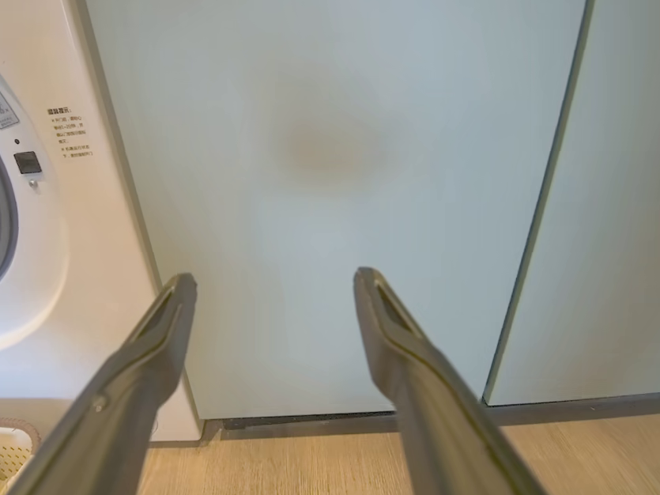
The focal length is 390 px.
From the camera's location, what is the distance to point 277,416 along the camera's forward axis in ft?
1.86

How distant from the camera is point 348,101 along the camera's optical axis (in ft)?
1.14

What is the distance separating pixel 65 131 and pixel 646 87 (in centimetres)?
53.3

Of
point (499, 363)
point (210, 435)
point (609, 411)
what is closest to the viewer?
point (499, 363)

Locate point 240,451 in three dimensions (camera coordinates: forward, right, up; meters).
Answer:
(0.607, -0.141, -0.322)

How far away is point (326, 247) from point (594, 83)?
11.28 inches

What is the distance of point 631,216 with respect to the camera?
17.61 inches

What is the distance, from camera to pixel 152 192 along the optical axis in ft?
1.20

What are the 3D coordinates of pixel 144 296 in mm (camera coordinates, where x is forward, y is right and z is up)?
(427, -215, -57)

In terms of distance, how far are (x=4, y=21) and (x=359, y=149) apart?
1.058 ft

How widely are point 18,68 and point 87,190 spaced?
12.0 centimetres

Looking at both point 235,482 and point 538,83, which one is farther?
point 235,482

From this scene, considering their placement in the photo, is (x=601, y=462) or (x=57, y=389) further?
(x=601, y=462)

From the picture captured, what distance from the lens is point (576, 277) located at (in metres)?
0.49

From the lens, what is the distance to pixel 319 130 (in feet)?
1.17

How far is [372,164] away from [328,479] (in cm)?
46.5

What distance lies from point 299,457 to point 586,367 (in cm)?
42.6

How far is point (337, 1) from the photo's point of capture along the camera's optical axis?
30.4 cm

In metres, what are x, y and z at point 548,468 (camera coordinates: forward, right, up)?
(0.606, 0.314, -0.319)

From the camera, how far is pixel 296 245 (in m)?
0.42

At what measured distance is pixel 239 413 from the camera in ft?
1.81

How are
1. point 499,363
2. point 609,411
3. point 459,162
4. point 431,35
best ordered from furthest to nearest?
point 609,411
point 499,363
point 459,162
point 431,35

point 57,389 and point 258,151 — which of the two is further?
point 57,389
